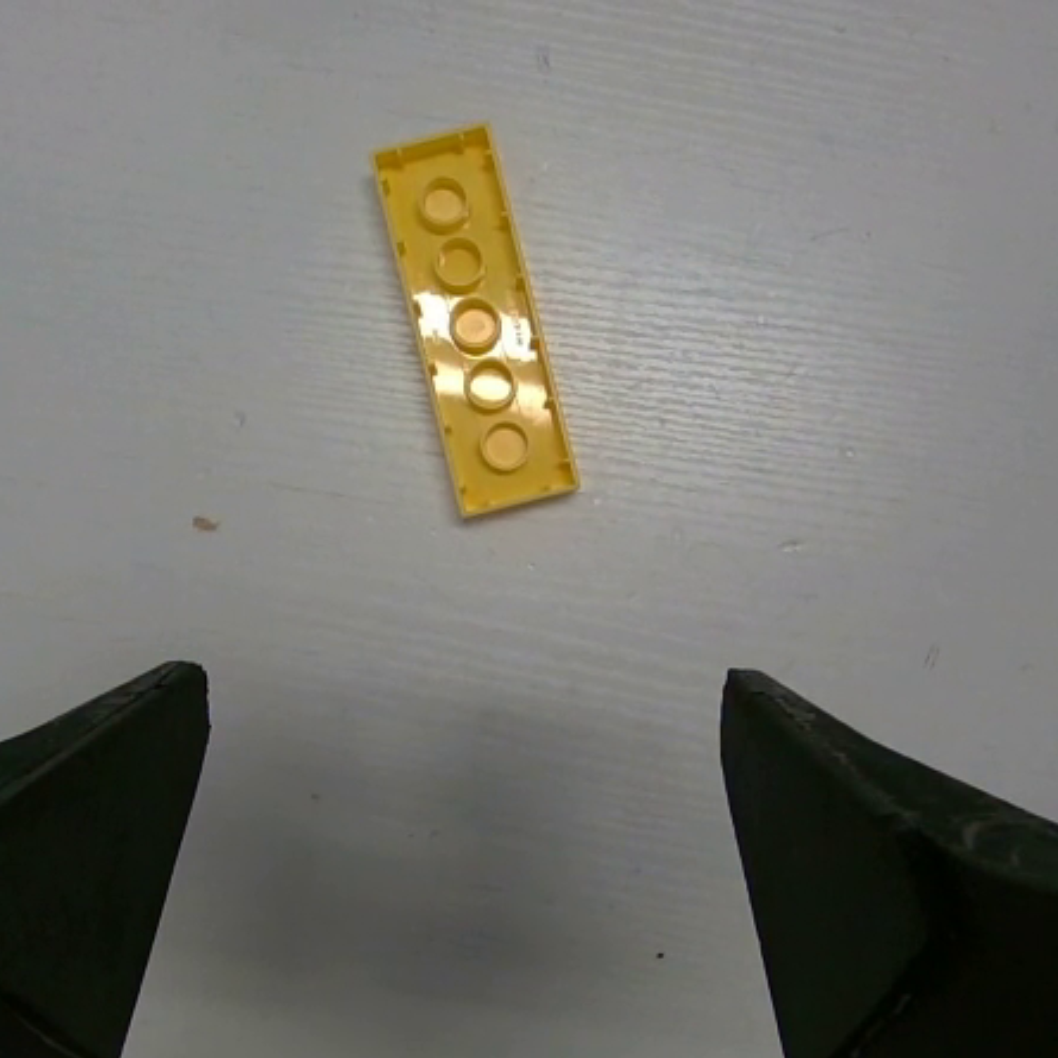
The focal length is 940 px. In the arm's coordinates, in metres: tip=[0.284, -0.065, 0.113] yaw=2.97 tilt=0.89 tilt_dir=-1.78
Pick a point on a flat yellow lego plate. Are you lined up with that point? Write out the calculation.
Flat yellow lego plate: at (476, 322)
Going straight down, the gripper lands at: (460, 644)
Offset right in the picture ≈ 0.005 m
Offset up in the picture ≈ 0.083 m
Picture right, in the arm's axes = (cos(yaw), sin(yaw)) = (cos(2.97), sin(2.97)) = (-0.985, 0.171)
Picture up, in the arm's axes = (-sin(yaw), cos(yaw)) = (-0.171, -0.985)
Move = offset right × picture right + offset up × picture up = 0.005 × (-0.985, 0.171) + 0.083 × (-0.171, -0.985) = (-0.019, -0.081) m
New position = tip + move = (0.284, -0.065) + (-0.019, -0.081) = (0.265, -0.146) m
Length of the move = √((-0.019)² + (-0.081)²) = 0.083 m
Lined up (within 0.02 m)? 0.083 ≥ 0.02, so no
